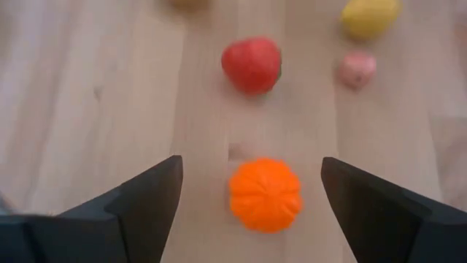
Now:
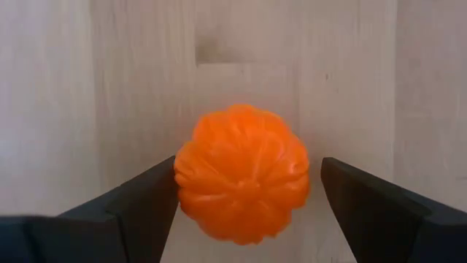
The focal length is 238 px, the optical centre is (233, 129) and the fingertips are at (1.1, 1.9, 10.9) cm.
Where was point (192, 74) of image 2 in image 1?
[226, 164]
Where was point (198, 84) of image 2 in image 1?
[229, 170]
